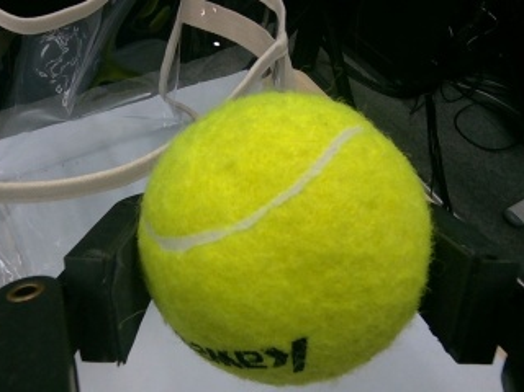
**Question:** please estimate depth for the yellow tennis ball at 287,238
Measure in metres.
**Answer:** It's about 0.060 m away.

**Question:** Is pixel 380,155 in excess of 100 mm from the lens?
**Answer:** no

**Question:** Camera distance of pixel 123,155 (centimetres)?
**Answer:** 40.9 cm, roughly.

